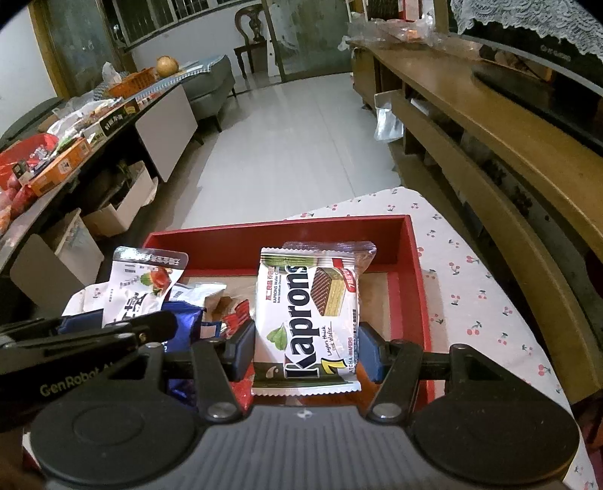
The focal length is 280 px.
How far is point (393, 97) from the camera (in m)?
0.59
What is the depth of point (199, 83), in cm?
118.6
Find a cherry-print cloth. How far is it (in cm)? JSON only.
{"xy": [470, 308], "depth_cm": 24.5}
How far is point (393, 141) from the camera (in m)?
0.77
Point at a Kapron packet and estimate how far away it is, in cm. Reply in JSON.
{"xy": [306, 300], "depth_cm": 14.5}
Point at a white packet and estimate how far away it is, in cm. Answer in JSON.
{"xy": [143, 274], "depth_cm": 17.5}
